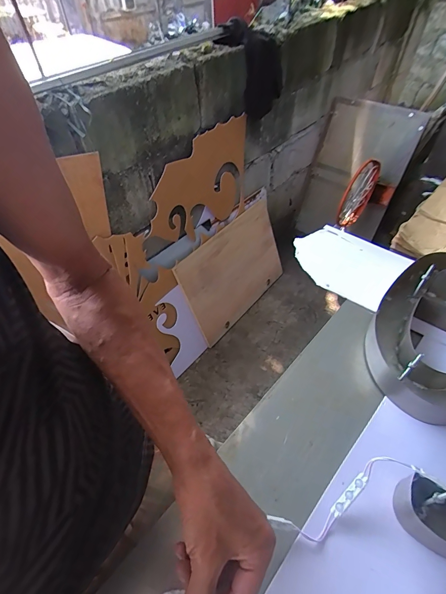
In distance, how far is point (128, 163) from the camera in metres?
0.907

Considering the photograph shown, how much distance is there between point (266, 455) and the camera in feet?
1.432

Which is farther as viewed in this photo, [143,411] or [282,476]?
[282,476]

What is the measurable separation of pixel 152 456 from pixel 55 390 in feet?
0.731

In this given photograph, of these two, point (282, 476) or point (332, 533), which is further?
point (282, 476)

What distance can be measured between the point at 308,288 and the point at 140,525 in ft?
4.588

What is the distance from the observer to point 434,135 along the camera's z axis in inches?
60.07

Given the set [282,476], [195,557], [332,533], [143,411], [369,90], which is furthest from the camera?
[369,90]

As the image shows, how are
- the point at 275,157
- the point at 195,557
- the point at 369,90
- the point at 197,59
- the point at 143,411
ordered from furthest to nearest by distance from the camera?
the point at 369,90
the point at 275,157
the point at 197,59
the point at 143,411
the point at 195,557

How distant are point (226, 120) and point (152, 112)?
0.336 meters

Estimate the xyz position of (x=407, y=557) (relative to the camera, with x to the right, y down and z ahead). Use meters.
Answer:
(0.204, 0.289, 0.358)

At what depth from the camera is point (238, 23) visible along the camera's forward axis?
105.8cm

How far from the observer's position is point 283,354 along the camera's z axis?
139.9 centimetres

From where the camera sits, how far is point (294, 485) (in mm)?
409

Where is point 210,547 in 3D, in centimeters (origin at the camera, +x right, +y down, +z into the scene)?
(-1.0, 19.5, 25.0)

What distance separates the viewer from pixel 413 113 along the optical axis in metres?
1.427

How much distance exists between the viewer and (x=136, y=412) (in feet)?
1.030

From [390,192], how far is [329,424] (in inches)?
55.56

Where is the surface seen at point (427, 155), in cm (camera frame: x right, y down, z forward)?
(99.4, -69.1, 157.4)

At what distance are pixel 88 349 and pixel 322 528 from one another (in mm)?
334

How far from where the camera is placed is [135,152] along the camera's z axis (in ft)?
3.008

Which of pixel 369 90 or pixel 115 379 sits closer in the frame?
pixel 115 379

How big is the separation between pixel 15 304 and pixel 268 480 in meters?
0.357
